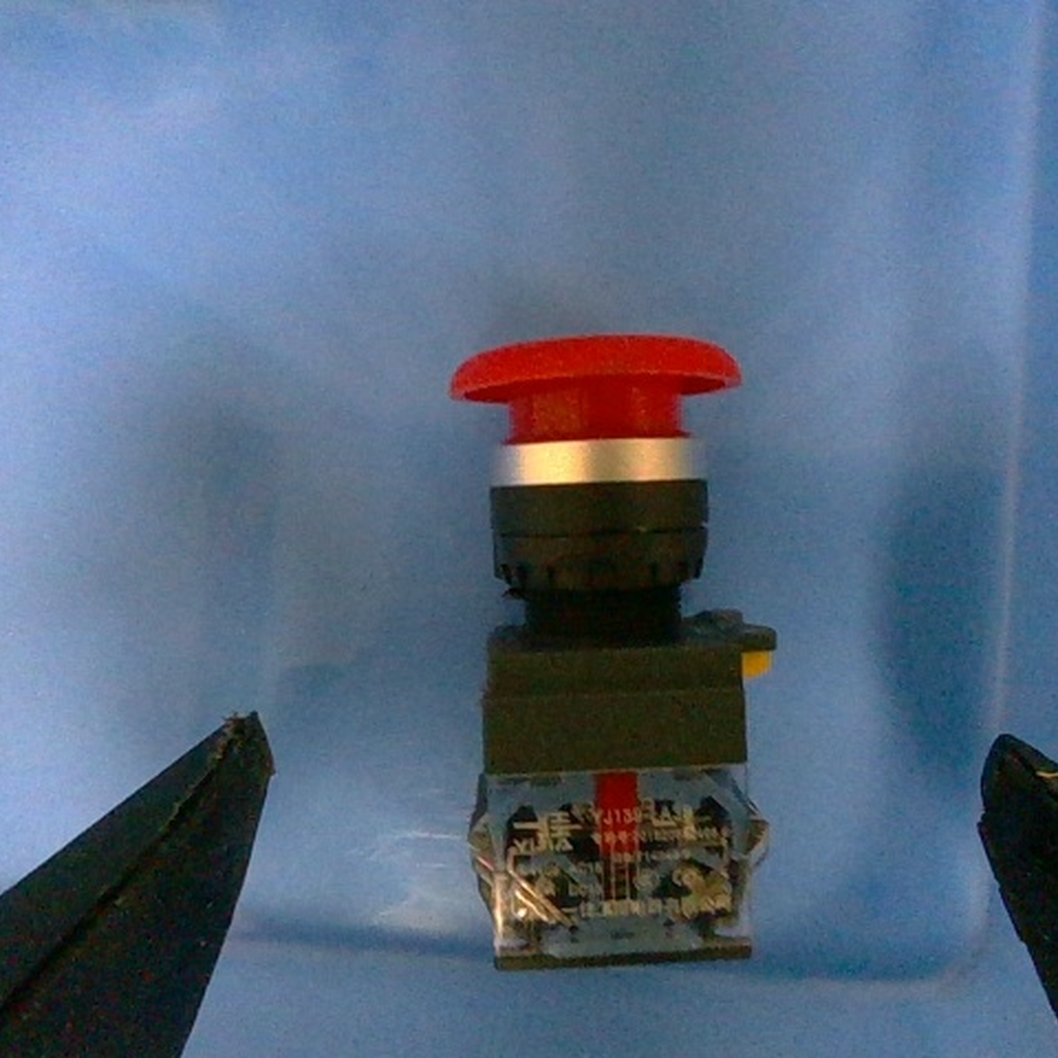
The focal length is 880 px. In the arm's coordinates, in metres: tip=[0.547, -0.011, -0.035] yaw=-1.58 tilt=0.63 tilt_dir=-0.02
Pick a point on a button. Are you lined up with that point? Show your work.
Button: pixel (605, 664)
Spot straight below the gripper: (604, 723)
Error right in the picture ≈ 0.000 m
Error up in the picture ≈ 0.007 m
Picture right, in the arm's axes = (cos(yaw), sin(yaw)) = (cos(-1.58), sin(-1.58)) = (-0.009, -1.000)
Picture up, in the arm's axes = (-sin(yaw), cos(yaw)) = (1.000, -0.009)
Move = error right * picture right + error up * picture up = 0.000 * (-0.009, -1.000) + 0.007 * (1.000, -0.009) = (0.007, 0.000) m
Target = tip + move = (0.547, -0.011) + (0.007, 0.000) = (0.554, -0.011) m
Length of the move = sqrt(0.007^2 + 0.000^2) = 0.007 m
Lined up (within 0.02 m)? 0.007 < 0.02, so yes
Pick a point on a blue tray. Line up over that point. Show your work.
Blue tray: pixel (155, 331)
Spot straight below the gripper: (604, 723)
Error right in the picture ≈ -0.070 m
Error up in the picture ≈ 0.057 m
Picture right, in the arm's axes = (cos(yaw), sin(yaw)) = (cos(-1.58), sin(-1.58)) = (-0.009, -1.000)
Picture up, in the arm's axes = (-sin(yaw), cos(yaw)) = (1.000, -0.009)
Move = error right * picture right + error up * picture up = -0.070 * (-0.009, -1.000) + 0.057 * (1.000, -0.009) = (0.058, 0.069) m
Target = tip + move = (0.547, -0.011) + (0.058, 0.069) = (0.605, 0.058) m
Length of the move = sqrt(0.058^2 + 0.069^2) = 0.090 m
Lined up already (within 0.02 m)? 0.090 >= 0.02, so no
